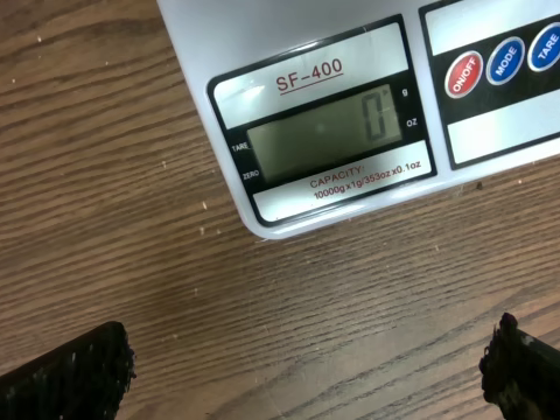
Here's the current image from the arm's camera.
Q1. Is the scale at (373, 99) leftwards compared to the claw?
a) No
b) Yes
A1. a) No

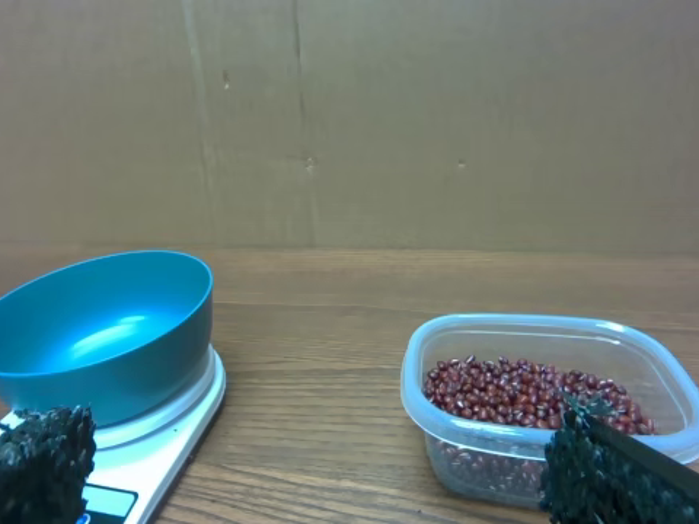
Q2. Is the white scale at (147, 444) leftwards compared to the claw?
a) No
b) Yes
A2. b) Yes

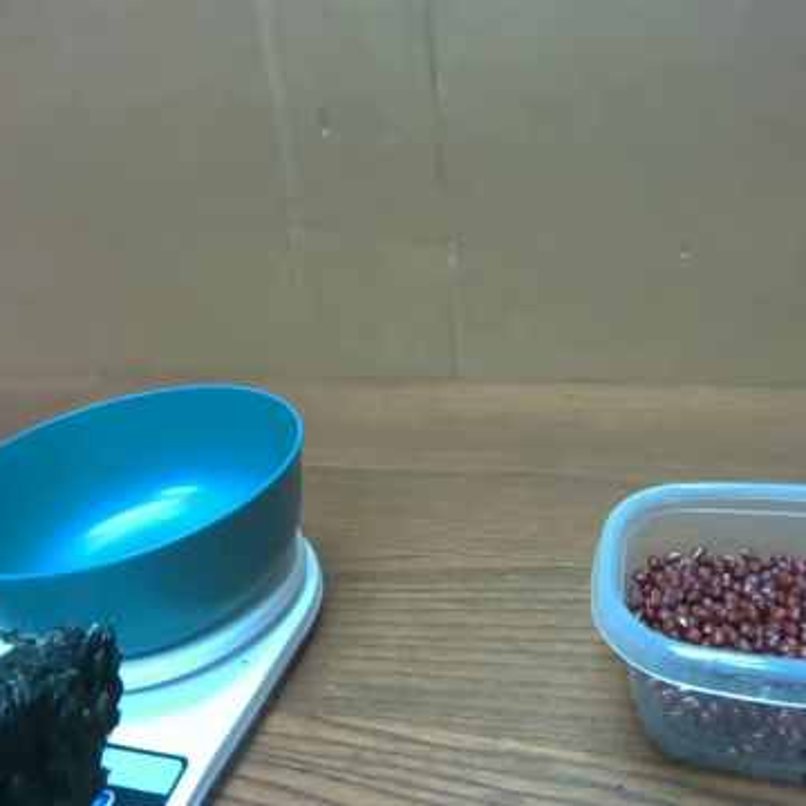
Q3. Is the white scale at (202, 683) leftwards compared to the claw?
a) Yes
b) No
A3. a) Yes

